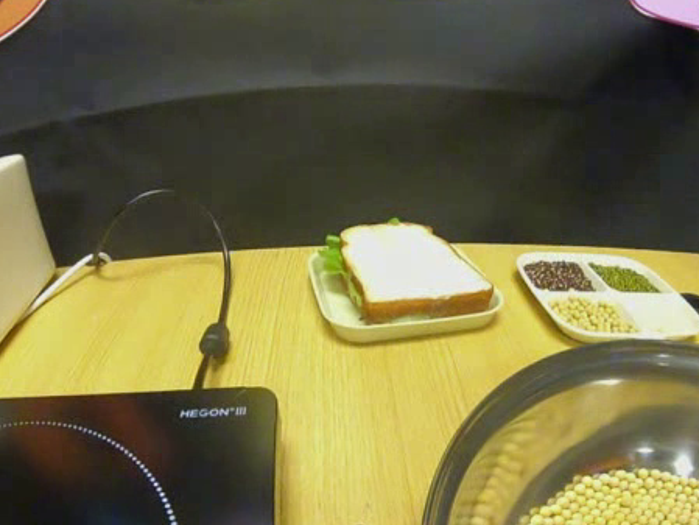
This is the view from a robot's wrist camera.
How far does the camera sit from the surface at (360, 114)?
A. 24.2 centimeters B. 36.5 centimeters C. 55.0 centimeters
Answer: C.
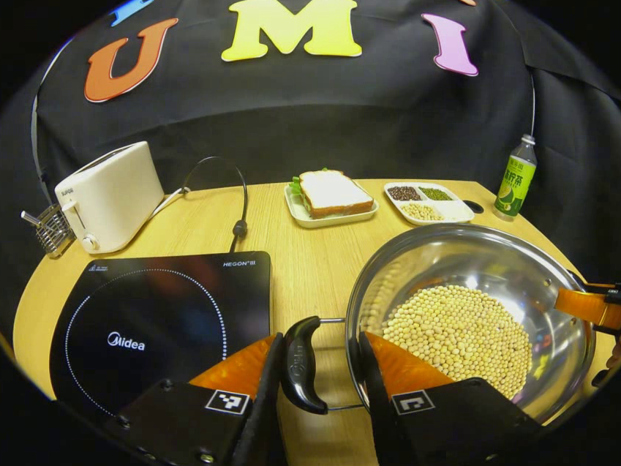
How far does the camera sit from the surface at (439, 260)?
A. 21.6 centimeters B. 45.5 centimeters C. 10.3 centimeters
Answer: A.
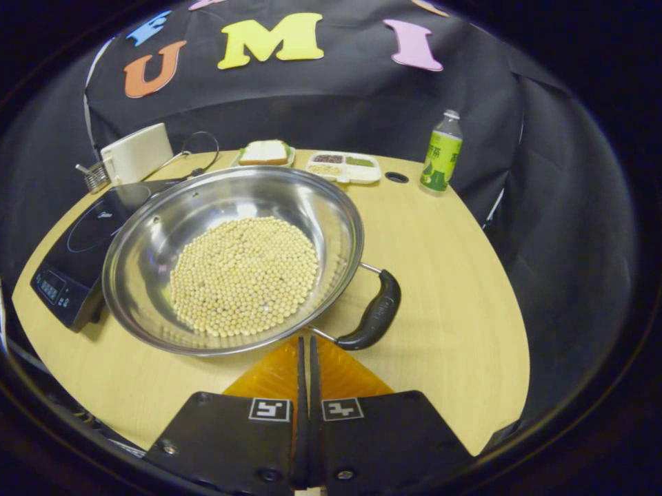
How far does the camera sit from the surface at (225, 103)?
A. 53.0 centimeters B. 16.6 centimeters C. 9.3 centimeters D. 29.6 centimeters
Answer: A.
